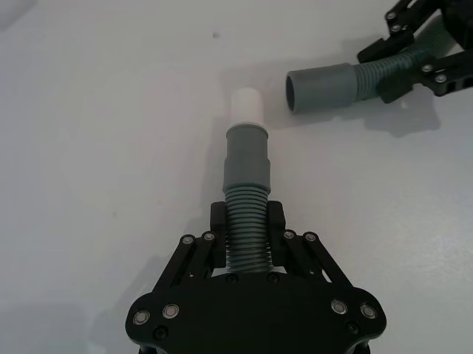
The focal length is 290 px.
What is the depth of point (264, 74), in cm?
18.5
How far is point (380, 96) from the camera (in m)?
0.160
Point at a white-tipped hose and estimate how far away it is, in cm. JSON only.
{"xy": [246, 158], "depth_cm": 15.4}
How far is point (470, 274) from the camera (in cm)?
14.6
